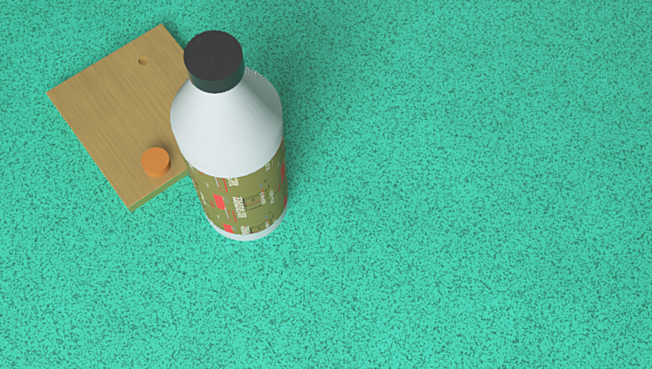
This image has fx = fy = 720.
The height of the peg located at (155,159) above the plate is 0.9 centimeters.
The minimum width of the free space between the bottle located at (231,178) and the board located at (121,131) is 1.2 centimeters.
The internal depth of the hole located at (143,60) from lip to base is 0.3 centimeters.
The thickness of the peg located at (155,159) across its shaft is 2.1 centimeters.
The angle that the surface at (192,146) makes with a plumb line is 26 degrees.
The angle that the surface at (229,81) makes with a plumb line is 1 degree.
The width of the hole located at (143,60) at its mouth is 0.8 centimeters.
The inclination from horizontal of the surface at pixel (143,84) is 0 degrees.
